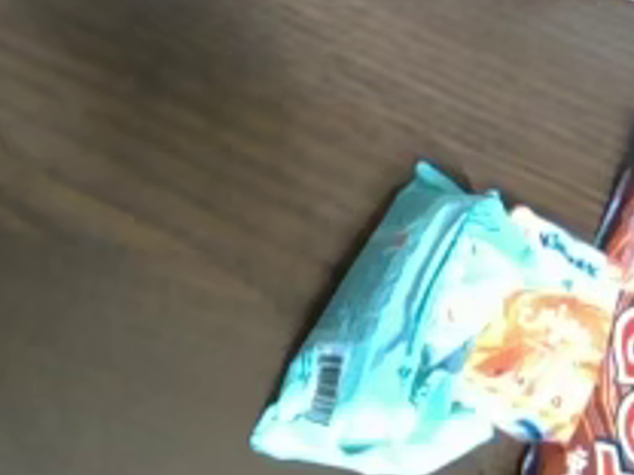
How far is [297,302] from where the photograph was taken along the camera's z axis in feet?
1.196

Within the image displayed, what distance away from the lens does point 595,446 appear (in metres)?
0.372

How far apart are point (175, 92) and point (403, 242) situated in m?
0.099

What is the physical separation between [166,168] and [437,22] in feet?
0.444

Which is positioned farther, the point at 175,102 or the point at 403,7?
the point at 403,7

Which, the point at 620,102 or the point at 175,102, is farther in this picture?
the point at 620,102

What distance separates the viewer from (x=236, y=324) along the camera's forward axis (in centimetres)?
35.3

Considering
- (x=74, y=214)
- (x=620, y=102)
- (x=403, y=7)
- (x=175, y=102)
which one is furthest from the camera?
(x=620, y=102)

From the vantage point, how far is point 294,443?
0.336 m

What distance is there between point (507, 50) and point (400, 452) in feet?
0.612

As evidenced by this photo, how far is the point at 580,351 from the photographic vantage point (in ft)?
1.203

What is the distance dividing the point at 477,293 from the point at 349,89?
0.325ft

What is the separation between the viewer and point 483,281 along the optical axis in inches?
13.87

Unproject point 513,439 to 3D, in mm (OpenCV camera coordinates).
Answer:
(72, 77, 386)

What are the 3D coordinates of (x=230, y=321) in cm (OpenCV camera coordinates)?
(-3.2, 3.0, 35.2)

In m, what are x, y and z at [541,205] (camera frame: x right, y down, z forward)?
(0.087, -0.012, 0.419)

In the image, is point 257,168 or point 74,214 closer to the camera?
point 74,214

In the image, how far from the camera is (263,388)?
13.81 inches

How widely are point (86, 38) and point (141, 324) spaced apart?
0.352ft

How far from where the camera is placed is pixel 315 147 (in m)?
0.384

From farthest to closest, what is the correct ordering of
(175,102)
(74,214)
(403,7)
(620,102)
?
1. (620,102)
2. (403,7)
3. (175,102)
4. (74,214)

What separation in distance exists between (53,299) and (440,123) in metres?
0.172

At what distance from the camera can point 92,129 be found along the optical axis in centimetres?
35.0
